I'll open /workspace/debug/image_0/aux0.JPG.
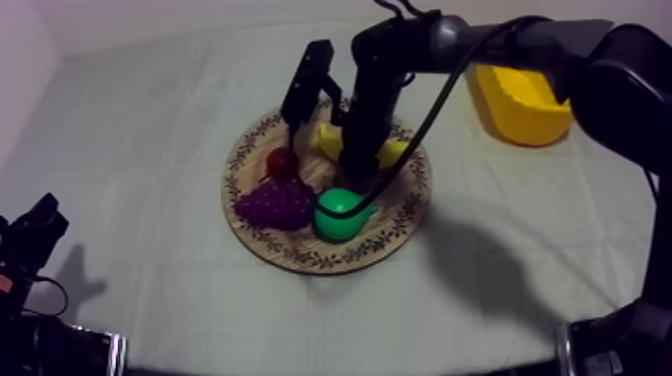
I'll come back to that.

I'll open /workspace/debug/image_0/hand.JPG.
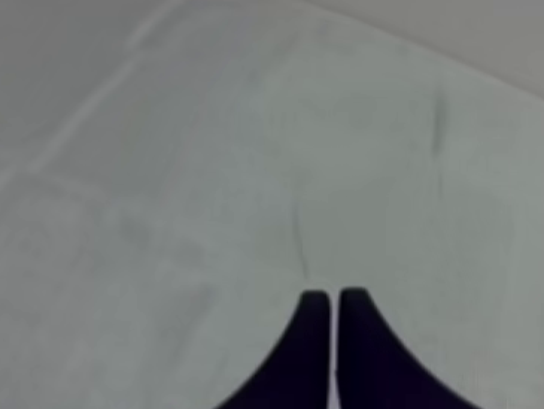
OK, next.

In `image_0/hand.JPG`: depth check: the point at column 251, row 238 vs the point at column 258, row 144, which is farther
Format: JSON {"result": "point at column 258, row 144"}
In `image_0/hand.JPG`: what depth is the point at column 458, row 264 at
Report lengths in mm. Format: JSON {"result_mm": 404}
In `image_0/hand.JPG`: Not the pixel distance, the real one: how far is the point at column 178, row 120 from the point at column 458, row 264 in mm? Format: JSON {"result_mm": 245}
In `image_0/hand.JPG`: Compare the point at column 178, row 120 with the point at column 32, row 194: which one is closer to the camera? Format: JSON {"result": "point at column 32, row 194"}
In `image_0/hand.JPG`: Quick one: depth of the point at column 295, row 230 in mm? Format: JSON {"result_mm": 398}
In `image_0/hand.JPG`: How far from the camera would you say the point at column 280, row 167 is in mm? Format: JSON {"result_mm": 442}
